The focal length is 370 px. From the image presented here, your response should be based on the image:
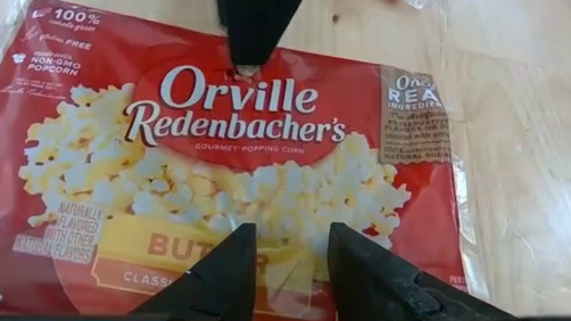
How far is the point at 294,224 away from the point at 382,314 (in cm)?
3.7

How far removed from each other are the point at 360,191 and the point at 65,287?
0.08m

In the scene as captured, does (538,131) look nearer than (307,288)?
No

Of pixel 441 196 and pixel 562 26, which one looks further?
pixel 562 26

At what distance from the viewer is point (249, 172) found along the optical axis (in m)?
0.11

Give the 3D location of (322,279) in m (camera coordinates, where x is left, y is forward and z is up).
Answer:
(-0.010, 0.098, -0.032)

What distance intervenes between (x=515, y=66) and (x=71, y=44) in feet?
0.55

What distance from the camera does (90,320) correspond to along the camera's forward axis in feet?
0.11

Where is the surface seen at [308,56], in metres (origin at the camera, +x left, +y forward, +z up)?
(-0.008, 0.130, 0.036)

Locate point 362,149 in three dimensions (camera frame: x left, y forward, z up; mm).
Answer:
(-23, 116, 3)

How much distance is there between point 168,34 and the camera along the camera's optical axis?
0.12 m

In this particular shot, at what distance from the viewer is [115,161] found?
0.10 meters

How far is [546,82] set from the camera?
158mm

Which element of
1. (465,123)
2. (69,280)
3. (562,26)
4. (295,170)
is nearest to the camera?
(69,280)

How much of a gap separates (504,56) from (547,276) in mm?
90

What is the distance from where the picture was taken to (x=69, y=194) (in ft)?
0.31

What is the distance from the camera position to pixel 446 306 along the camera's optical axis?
62mm

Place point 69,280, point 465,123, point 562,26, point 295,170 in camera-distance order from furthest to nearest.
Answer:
point 562,26
point 465,123
point 295,170
point 69,280

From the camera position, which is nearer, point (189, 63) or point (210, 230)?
point (210, 230)

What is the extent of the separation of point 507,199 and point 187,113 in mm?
109

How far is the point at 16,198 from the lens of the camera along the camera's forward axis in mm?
91

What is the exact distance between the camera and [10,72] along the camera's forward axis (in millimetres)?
107

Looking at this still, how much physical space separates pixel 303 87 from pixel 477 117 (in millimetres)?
68
